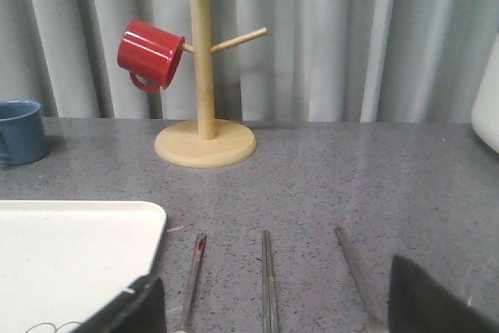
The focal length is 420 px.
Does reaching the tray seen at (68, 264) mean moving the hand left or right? Left
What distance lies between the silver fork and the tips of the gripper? 26 centimetres
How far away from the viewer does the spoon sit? 37 centimetres
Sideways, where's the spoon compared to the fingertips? 8 centimetres right
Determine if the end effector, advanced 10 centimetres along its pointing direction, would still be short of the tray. Yes
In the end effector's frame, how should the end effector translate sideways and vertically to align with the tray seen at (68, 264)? 19 centimetres left and 14 centimetres down
